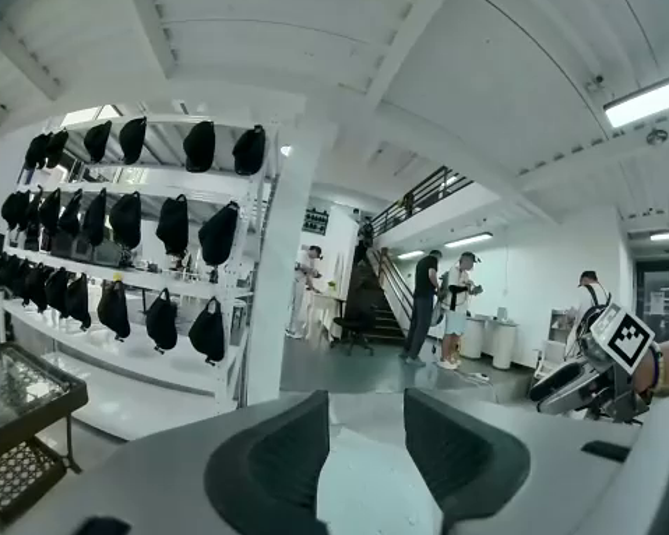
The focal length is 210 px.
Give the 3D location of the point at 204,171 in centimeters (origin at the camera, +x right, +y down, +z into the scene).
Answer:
(-63.0, -47.1, 92.9)

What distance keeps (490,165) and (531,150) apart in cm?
48.3

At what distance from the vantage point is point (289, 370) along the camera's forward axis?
6.023 ft

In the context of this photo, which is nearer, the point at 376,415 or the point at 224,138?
the point at 224,138

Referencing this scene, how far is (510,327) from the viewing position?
2573mm

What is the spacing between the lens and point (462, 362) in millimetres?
2762

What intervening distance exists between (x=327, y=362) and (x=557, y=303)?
3.520 meters

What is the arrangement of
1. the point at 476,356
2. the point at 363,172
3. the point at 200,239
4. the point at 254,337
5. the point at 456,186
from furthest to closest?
the point at 363,172, the point at 456,186, the point at 476,356, the point at 254,337, the point at 200,239

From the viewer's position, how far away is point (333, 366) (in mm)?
2118

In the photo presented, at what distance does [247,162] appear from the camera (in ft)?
2.973

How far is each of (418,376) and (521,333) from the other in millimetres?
2294

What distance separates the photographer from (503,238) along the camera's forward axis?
3383 mm

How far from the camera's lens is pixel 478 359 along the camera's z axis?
2959 mm

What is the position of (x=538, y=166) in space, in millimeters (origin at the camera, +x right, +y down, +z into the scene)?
(2275, -1250, 1687)

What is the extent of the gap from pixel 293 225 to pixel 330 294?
226.5 cm

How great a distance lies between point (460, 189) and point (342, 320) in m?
2.904

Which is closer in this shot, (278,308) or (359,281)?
(278,308)

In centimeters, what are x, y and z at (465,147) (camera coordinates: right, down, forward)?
(133.6, -131.6, 185.2)

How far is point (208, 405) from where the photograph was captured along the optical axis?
3.974ft

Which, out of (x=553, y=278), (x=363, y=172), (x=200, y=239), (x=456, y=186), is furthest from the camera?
(x=363, y=172)

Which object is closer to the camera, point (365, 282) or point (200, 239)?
point (200, 239)

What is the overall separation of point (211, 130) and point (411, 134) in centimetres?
164.0

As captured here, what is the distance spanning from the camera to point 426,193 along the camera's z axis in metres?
4.552
